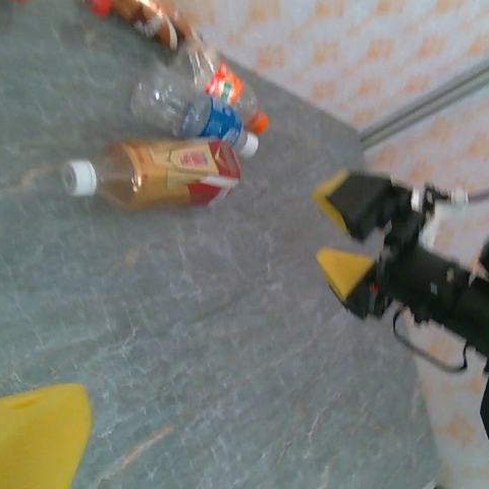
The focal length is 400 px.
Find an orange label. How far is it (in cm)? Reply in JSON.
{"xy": [226, 86], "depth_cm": 51.5}
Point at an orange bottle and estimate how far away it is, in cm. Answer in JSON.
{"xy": [163, 172], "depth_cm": 38.0}
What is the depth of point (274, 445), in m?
0.454
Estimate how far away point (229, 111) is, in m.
0.481
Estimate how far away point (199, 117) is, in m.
0.455
